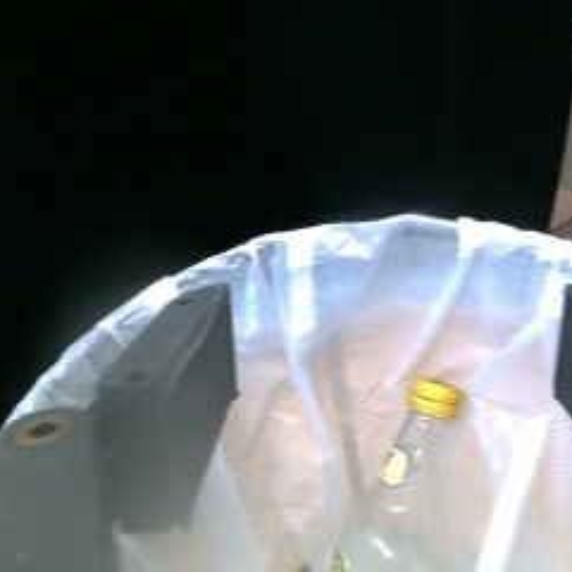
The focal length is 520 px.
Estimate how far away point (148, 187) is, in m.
1.04
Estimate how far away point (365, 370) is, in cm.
28.3
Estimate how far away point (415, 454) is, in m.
0.28
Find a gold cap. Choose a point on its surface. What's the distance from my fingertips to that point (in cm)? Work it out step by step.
Where the fingertips would meet: at (390, 315), depth ~ 11.2 cm
Gold cap: at (434, 399), depth ~ 27.8 cm
Forward = object depth - fingertip depth = 27.8 - 11.2 = 16.6 cm
Right of the fingertips ~ 3.7 cm
Down from the fingertips ~ 5.4 cm
Distance = sqrt(forward**2 + right**2 + down**2) = sqrt(16.6**2 + 3.7**2 + 5.4**2) = 17.8 cm
